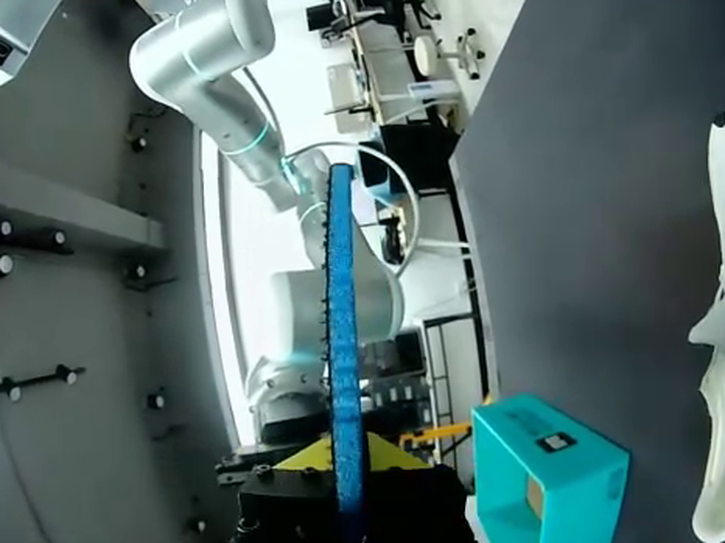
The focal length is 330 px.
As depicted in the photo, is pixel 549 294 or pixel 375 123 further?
pixel 375 123

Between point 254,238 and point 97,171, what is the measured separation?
1.805 meters

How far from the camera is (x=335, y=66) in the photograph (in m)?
3.367

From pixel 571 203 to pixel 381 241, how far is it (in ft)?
8.913

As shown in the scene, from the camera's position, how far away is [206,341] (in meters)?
2.873

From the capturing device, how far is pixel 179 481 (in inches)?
96.40

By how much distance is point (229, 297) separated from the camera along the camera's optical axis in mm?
3022

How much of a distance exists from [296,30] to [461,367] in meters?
4.649

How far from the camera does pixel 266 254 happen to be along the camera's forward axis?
10.674 ft

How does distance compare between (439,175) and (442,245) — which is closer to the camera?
(439,175)

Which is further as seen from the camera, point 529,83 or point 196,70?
point 529,83

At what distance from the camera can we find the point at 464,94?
8.060 feet

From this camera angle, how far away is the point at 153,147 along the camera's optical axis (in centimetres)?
303.9

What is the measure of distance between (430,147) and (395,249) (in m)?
1.031

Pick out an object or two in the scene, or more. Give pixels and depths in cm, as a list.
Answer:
- insole (343, 333): 8.0 cm

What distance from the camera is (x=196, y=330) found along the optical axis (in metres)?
2.880

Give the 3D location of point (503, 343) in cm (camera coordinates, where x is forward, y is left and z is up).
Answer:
(77.2, -36.1, -17.5)

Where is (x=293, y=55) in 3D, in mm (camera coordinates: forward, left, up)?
(3477, 841, 2791)
